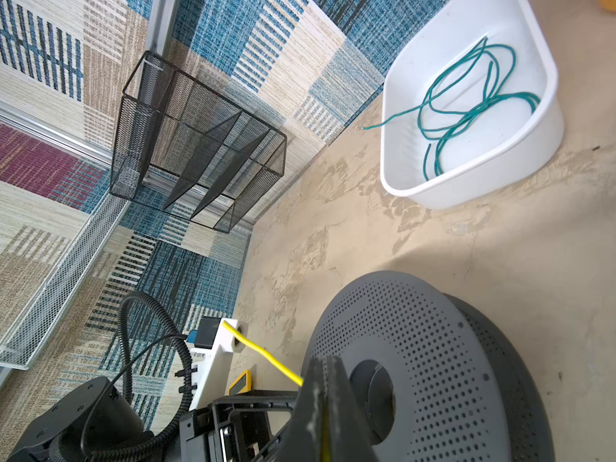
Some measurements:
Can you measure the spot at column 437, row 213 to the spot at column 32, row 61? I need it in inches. 33.2 in
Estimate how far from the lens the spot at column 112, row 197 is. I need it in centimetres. 69.0 cm
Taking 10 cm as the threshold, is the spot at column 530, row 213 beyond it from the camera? yes
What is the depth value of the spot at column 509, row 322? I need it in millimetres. 198 mm
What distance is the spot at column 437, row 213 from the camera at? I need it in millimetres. 291 mm
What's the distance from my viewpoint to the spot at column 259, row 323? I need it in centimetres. 58.1 cm
